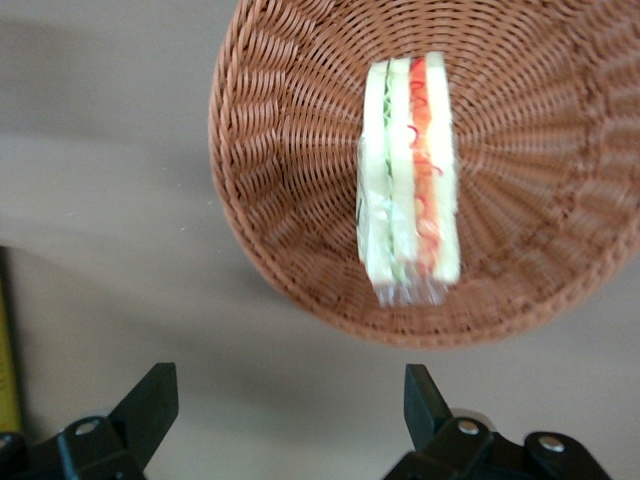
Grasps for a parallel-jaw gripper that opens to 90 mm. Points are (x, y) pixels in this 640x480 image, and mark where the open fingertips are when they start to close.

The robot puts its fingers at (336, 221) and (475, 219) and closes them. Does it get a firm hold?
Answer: Yes

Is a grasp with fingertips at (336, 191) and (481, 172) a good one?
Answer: Yes

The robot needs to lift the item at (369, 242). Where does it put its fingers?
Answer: [[345, 175], [472, 173]]

